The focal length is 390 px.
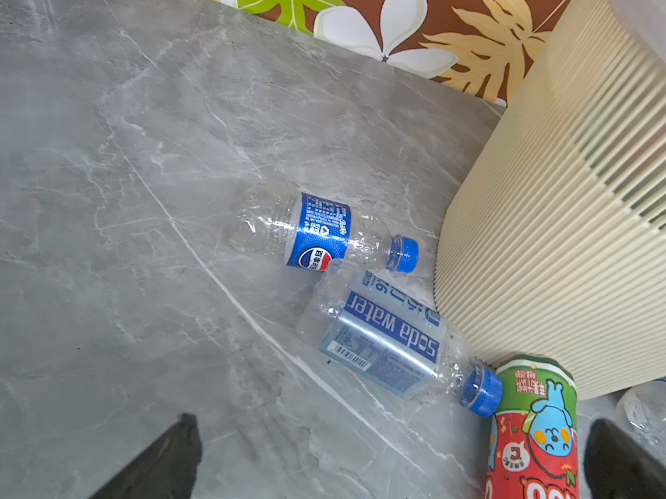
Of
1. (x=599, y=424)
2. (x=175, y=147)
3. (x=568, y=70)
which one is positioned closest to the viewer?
(x=599, y=424)

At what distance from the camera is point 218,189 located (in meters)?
0.373

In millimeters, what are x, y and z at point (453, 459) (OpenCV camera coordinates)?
(93, 149, 298)

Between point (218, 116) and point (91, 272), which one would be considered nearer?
point (91, 272)

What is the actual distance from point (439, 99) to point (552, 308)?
1.306 feet

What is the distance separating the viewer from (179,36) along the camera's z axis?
1.552ft

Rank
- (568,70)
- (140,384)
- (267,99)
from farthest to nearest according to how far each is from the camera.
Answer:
1. (267,99)
2. (140,384)
3. (568,70)

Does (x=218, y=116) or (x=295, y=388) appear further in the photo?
(x=218, y=116)

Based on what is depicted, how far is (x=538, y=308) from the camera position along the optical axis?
264 millimetres

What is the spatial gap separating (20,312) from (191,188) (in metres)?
0.141

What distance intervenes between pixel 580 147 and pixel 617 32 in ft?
0.186

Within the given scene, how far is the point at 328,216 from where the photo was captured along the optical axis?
0.316 metres

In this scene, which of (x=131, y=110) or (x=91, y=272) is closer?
(x=91, y=272)

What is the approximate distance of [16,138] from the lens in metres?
0.350

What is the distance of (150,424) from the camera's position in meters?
0.269

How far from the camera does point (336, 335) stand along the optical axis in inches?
10.98

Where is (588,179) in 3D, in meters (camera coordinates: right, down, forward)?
(0.141, -0.036, 0.196)

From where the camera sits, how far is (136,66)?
1.407ft

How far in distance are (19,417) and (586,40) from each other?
0.386m

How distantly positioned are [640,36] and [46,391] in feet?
1.215

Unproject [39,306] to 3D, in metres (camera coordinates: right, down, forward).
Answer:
(-0.187, 0.033, 0.290)

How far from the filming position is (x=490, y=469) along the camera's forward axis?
274 millimetres

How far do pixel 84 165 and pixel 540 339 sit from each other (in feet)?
1.281
